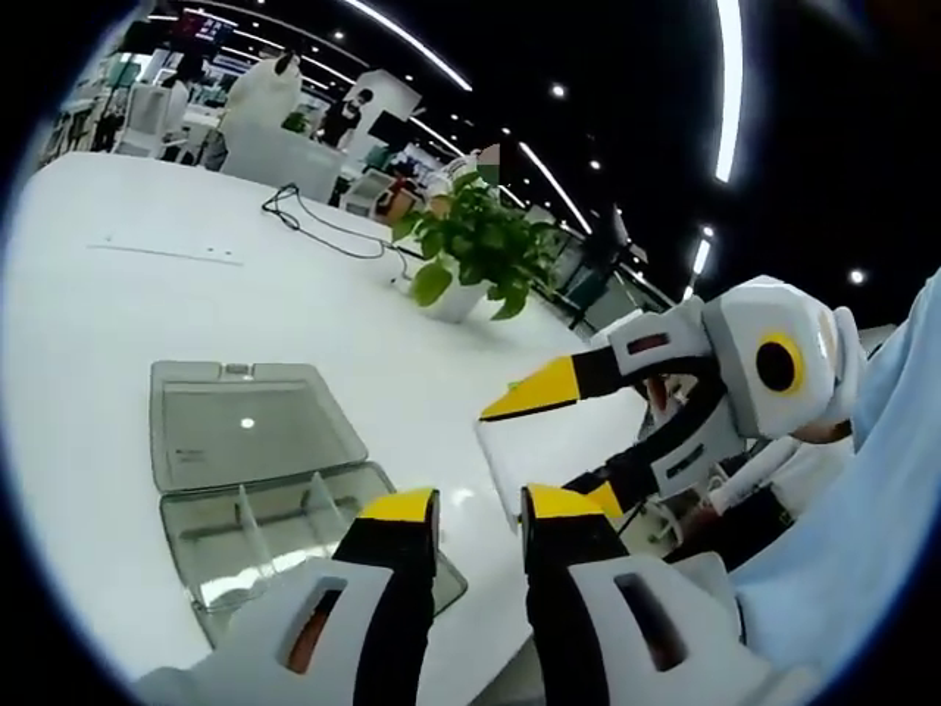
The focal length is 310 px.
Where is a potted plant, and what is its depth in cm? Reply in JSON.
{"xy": [481, 249], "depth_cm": 57.3}
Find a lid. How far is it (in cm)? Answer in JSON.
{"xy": [233, 422], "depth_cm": 16.9}
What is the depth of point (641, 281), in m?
5.010
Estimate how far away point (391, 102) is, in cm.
384.4
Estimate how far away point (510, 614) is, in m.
0.195
